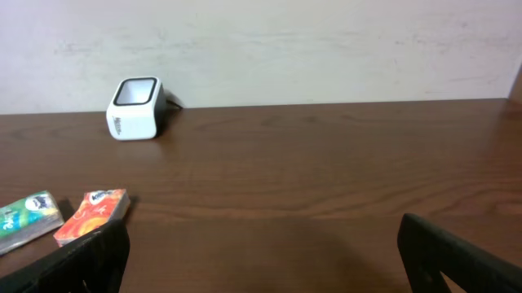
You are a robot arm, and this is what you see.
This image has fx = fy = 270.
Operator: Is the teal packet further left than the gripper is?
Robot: Yes
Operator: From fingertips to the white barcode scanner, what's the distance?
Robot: 44.9 cm.
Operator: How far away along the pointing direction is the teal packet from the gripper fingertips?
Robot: Something like 16.4 cm.
